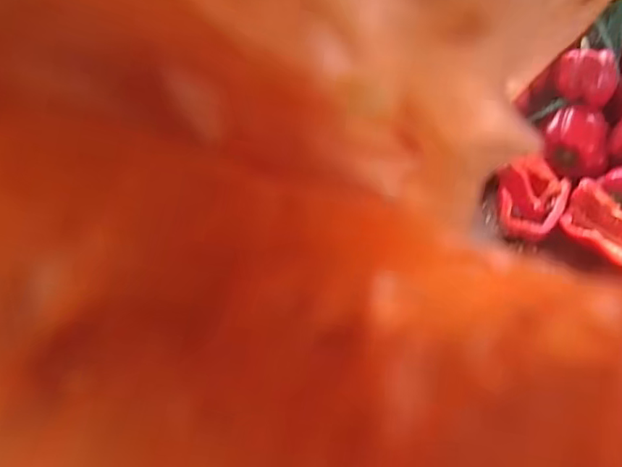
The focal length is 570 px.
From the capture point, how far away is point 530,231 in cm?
63.0

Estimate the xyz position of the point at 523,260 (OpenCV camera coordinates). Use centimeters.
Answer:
(25.3, 3.2, 65.7)

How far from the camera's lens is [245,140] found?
650 mm

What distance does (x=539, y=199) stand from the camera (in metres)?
0.634

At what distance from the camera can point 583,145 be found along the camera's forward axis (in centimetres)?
65.9

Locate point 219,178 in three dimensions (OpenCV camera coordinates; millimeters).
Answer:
(-97, -61, 628)

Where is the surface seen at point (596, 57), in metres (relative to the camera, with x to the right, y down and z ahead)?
(0.345, -0.212, 0.638)

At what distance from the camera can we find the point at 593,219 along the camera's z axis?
0.644m

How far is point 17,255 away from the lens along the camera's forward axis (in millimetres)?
444

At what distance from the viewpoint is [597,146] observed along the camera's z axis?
0.662m

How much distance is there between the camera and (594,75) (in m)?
0.643

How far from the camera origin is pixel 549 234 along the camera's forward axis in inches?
24.75
